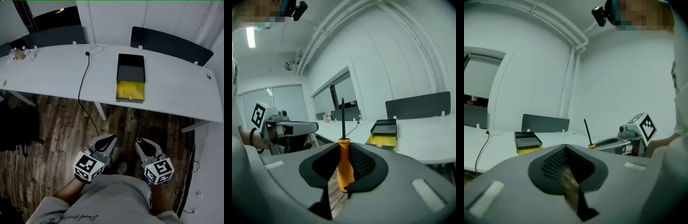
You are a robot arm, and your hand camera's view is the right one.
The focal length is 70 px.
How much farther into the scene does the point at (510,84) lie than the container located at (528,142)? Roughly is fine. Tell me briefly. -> The point at (510,84) is 0.15 meters farther back.
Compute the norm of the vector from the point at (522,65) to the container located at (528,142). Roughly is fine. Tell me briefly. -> Roughly 1.01 meters in a straight line.
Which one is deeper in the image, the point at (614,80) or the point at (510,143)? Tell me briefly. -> The point at (614,80) is further away.
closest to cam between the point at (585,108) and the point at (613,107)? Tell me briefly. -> Should be the point at (613,107).
